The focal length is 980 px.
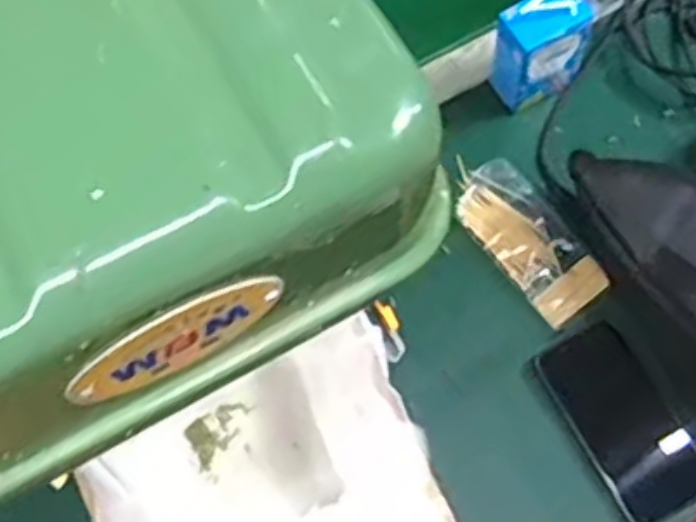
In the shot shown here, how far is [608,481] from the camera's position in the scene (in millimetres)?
726

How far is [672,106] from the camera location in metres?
0.829

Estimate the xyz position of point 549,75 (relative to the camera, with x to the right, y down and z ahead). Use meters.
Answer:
(0.168, -0.155, 0.800)

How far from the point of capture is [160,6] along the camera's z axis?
207mm

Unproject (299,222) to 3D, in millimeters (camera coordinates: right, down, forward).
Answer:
(-10, -8, 198)

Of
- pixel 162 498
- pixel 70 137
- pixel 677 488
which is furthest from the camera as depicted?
pixel 677 488

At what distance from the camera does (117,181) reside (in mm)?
190

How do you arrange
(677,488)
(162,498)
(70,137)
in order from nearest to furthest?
(70,137) → (162,498) → (677,488)

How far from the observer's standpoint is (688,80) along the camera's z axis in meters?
0.829

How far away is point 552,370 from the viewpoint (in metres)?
0.756

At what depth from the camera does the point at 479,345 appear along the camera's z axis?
0.767 meters

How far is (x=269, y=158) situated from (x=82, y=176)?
0.036 meters

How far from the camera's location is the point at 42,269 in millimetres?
184

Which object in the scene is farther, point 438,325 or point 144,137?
point 438,325

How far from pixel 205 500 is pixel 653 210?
0.398m

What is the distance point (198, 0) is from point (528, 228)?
2.035 feet

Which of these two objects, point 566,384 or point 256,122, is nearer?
point 256,122

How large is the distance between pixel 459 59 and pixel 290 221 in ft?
2.271

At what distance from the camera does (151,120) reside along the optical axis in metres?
0.195

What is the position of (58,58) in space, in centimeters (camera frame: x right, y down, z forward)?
(-5.9, -4.1, 20.0)

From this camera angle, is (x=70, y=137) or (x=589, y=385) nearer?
(x=70, y=137)

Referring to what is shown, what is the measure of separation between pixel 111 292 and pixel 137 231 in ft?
0.041
